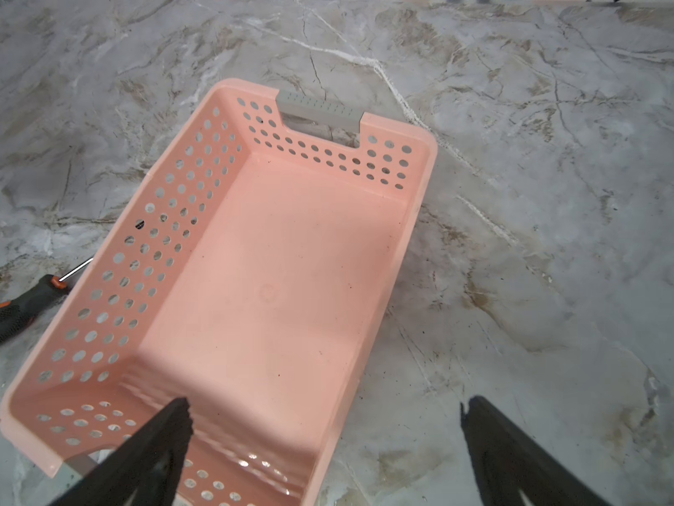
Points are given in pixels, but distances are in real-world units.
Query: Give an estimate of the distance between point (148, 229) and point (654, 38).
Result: approximately 22.1 inches
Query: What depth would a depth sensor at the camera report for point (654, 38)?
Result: approximately 12.9 inches
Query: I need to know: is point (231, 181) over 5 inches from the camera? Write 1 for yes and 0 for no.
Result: 1
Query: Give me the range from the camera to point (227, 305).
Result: approximately 10.6 inches
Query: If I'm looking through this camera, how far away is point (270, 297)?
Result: approximately 10.5 inches
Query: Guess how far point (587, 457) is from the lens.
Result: approximately 8.3 inches
